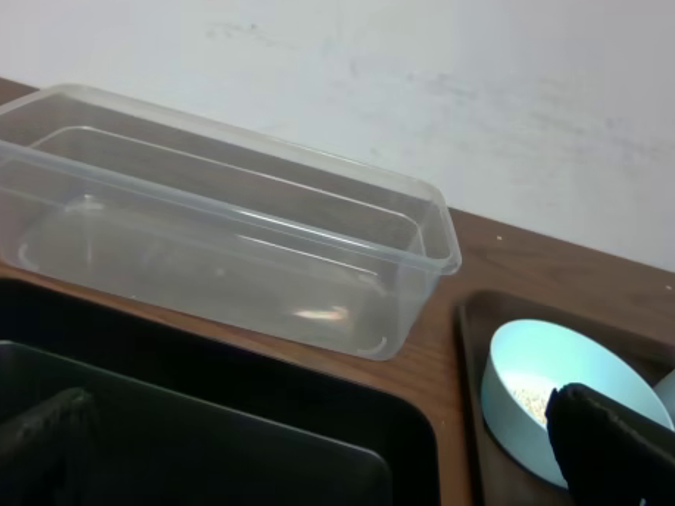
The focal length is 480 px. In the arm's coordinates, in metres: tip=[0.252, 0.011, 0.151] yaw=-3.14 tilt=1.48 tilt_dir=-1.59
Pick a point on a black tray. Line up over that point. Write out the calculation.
Black tray: at (147, 405)
Going straight down, the gripper lands: below the picture
Offset right in the picture: about -0.058 m
Offset up in the picture: about 0.119 m
Picture right, in the arm's axes = (cos(yaw), sin(yaw)) = (cos(-3.14), sin(-3.14)) = (-1.000, -0.002)
Picture up, in the arm's axes = (-sin(yaw), cos(yaw)) = (0.002, -1.000)
Move = offset right * picture right + offset up * picture up = -0.058 * (-1.000, -0.002) + 0.119 * (0.002, -1.000) = (0.058, -0.119) m
New position = tip + move = (0.252, 0.011) + (0.058, -0.119) = (0.310, -0.108) m
Length of the move = sqrt(0.058^2 + (-0.119)^2) = 0.132 m
Lined up to begin with (within 0.02 m)? 0.132 >= 0.02, so no
